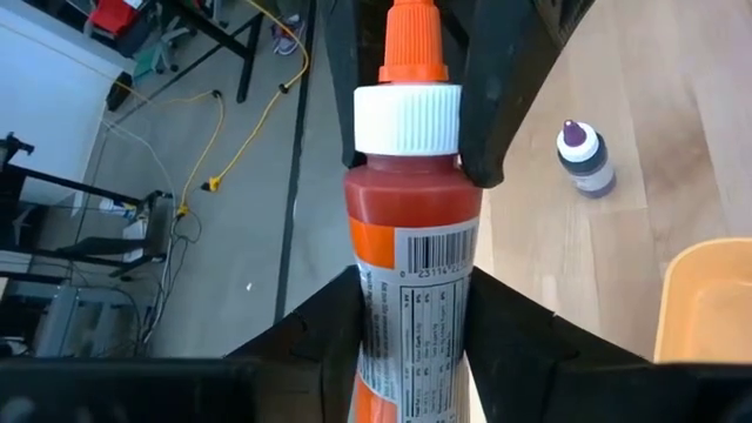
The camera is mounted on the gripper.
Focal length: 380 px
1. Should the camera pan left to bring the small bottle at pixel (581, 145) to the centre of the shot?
no
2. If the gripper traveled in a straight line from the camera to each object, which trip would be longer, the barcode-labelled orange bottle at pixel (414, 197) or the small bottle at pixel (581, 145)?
the small bottle
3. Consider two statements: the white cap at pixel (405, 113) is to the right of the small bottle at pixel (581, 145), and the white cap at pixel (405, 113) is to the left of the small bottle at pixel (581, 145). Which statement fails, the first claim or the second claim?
the first claim
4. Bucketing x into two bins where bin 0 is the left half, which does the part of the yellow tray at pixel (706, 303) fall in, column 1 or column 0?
column 1
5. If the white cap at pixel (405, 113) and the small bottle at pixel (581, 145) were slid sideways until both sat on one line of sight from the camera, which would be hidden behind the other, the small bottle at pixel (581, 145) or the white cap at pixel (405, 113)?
the small bottle
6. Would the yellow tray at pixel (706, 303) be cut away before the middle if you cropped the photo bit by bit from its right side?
yes
